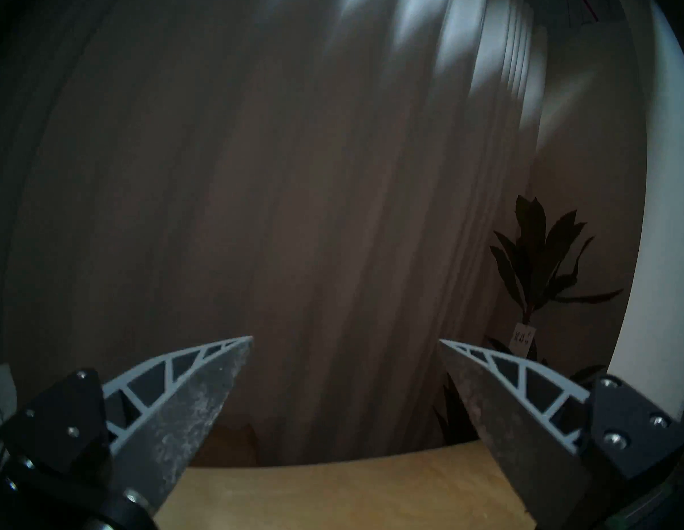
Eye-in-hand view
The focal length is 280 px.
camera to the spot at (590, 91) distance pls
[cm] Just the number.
128.4

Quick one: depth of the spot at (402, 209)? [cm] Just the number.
108.0

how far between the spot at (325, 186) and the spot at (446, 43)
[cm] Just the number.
97.9

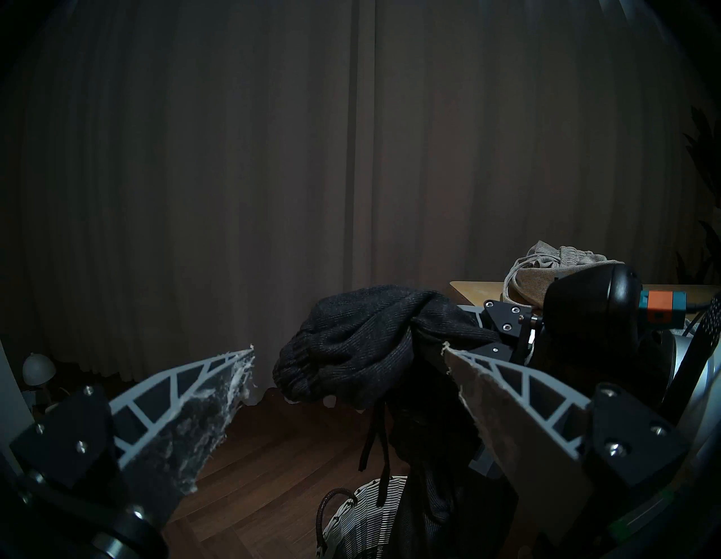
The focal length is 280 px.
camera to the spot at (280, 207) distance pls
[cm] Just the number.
101.1

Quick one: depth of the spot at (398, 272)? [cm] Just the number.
108.8

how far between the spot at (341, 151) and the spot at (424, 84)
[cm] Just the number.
40.0

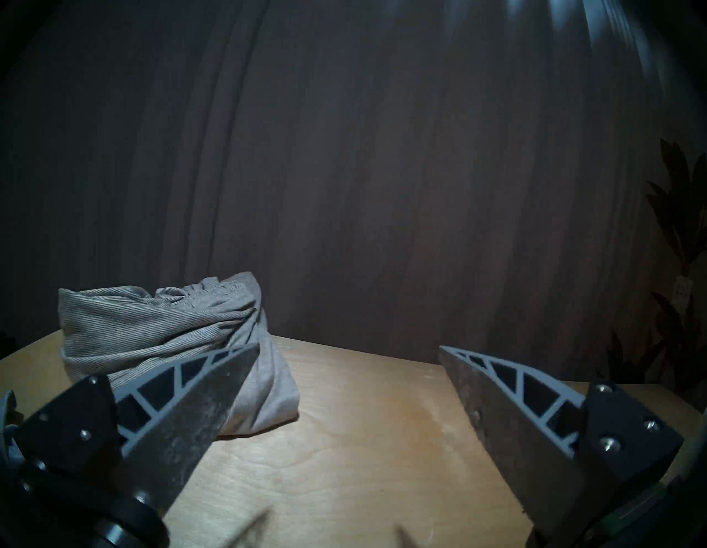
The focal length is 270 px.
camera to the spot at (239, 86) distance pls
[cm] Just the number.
81.8

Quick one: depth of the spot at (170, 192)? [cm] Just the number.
86.5

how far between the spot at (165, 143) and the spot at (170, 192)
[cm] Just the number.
18.4

